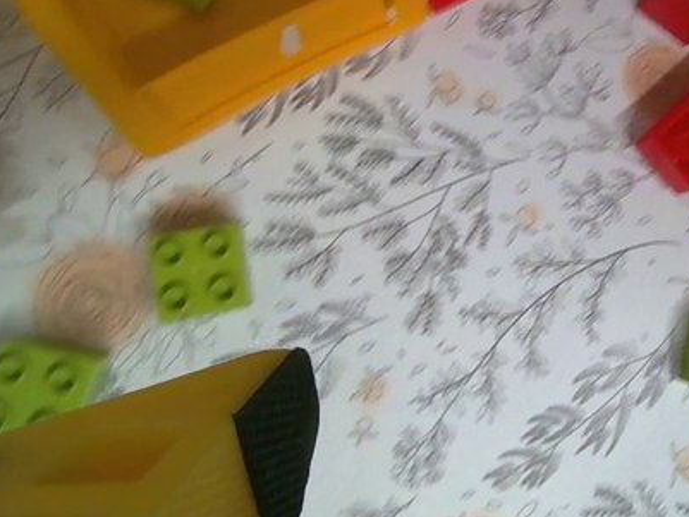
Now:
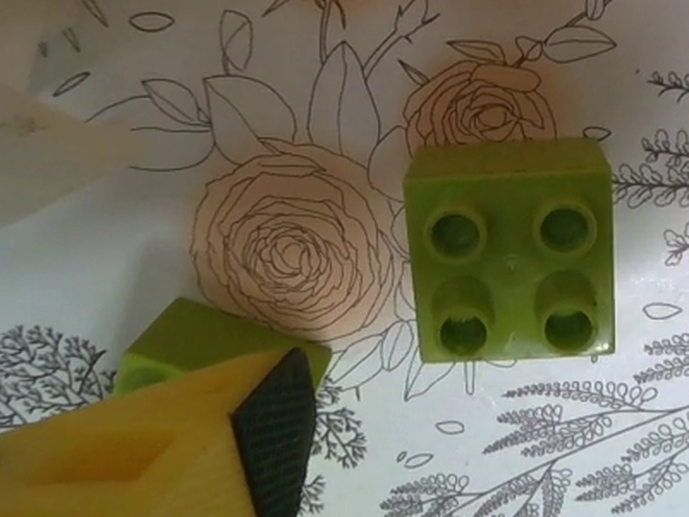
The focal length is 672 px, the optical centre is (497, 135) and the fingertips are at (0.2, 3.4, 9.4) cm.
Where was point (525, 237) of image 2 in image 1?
[200, 254]
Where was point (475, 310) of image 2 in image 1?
[180, 289]
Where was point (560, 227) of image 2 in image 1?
[216, 247]
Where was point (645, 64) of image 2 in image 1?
[261, 190]
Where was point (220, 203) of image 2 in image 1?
[52, 280]
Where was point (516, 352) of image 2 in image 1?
[201, 310]
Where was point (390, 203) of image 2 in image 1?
[144, 268]
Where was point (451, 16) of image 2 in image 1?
[172, 177]
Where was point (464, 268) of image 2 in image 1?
[174, 273]
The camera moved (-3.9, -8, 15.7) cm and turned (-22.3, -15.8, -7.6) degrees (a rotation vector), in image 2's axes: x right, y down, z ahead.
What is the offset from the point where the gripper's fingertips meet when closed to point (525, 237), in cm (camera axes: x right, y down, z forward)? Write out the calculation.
Same point in image 1: (200, 254)
Lens distortion: small
Without the rotation = (200, 254) rotated by (22.3, 15.8, 7.6) degrees = (405, -37)
Disparity in y = -37 − 237 = -274 px
Pixels from centre = -37 − 135 = -172 px
Depth = (focal length × move down − pixels from centre × move ahead) ÷ disparity = (672 × (-8) − (-172) × 15.7) ÷ (-274) = (-5376 − (-2700.4)) ÷ (-274) = -2675.6 ÷ (-274) = 9.8 cm
Right of the camera = (x − centre x) × depth ÷ focal length = (525 − 497) × 9.8 ÷ 672 = 0.4 cm
Down from the camera = (y − centre y) × depth ÷ focal length = (237 − 135) × 9.8 ÷ 672 = 1.5 cm
Offset = (right, down, depth) − fingertips = (0.4, 1.5, 9.8) − (0.2, 3.4, 9.4) = (0.2, -1.9, 0.4) cm
If I closed now, would that point be between the fingertips? maybe
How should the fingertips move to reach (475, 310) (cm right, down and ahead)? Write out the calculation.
Same point in image 1: (180, 289)
Lens distortion: small
Without the rotation = (180, 289) rotated by (22.3, 15.8, 7.6) degrees = (388, -7)
Disparity in y = -7 − 310 = -317 px
Pixels from centre = -7 − 135 = -142 px
Depth = (focal length × move down − pixels from centre × move ahead) ÷ disparity = (672 × (-8) − (-142) × 15.7) ÷ (-317) = (-5376 − (-2229.4)) ÷ (-317) = -3146.6 ÷ (-317) = 9.9 cm
Right of the camera = (x − centre x) × depth ÷ focal length = (475 − 497) × 9.9 ÷ 672 = -0.3 cm
Down from the camera = (y − centre y) × depth ÷ focal length = (310 − 135) × 9.9 ÷ 672 = 2.6 cm
Offset = (right, down, depth) − fingertips = (-0.3, 2.6, 9.9) − (0.2, 3.4, 9.4) = (-0.5, -0.8, 0.5) cm
If I closed now, would that point be between the fingertips? maybe
